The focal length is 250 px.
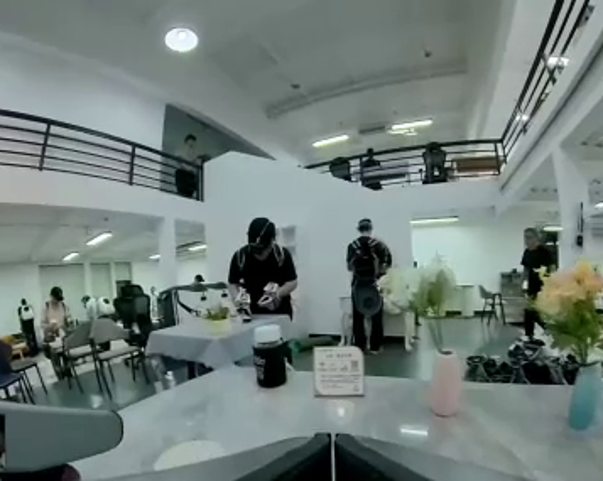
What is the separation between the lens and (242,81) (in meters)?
5.861

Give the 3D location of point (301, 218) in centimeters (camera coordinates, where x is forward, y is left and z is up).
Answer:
(420.3, 0.2, 35.4)

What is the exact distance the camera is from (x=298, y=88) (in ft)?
20.393

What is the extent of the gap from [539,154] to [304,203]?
3.383 m

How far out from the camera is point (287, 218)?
4288 millimetres

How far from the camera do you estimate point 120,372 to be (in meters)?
2.815

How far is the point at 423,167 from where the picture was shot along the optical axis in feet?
17.044

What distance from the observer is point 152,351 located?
1515mm

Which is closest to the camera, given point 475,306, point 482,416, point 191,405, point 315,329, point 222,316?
point 482,416

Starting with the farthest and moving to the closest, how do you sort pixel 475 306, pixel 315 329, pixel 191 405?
1. pixel 475 306
2. pixel 315 329
3. pixel 191 405

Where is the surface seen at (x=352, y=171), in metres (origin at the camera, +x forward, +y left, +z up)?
(5.770, -1.096, 1.570)

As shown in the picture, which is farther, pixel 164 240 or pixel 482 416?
pixel 164 240

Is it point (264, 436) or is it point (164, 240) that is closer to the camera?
point (264, 436)

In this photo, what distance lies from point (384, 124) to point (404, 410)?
7.681m

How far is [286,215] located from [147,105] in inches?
142.42

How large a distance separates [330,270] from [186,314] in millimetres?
2288

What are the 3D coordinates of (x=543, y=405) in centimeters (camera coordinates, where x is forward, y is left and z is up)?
(30.5, -48.9, -30.1)

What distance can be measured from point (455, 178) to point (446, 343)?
339.2 centimetres

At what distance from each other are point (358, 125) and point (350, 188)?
12.690 feet

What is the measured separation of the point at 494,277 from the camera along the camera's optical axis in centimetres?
436.7

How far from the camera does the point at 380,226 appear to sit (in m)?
3.770

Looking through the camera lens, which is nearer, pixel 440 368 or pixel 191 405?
pixel 440 368

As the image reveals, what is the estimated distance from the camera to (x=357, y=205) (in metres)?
3.963
